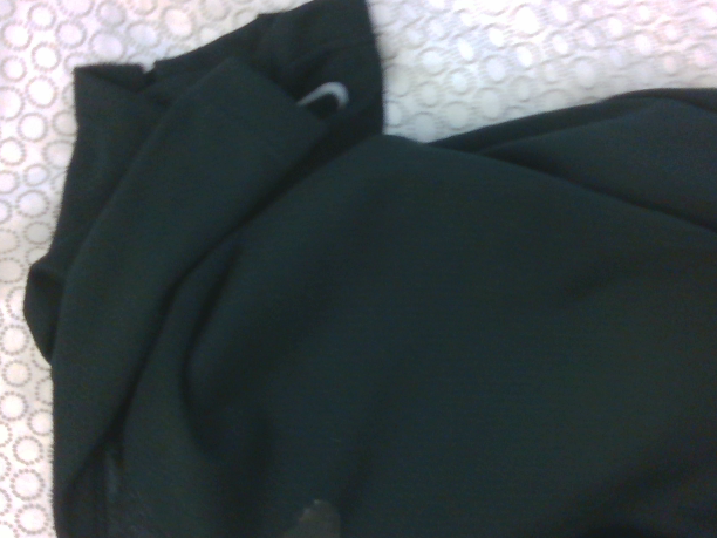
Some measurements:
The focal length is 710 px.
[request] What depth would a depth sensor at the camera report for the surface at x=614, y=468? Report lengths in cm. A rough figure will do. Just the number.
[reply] 29
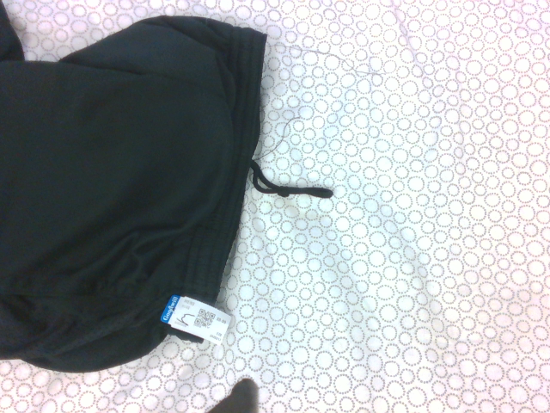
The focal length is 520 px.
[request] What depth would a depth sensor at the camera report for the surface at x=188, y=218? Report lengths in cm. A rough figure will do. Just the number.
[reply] 41
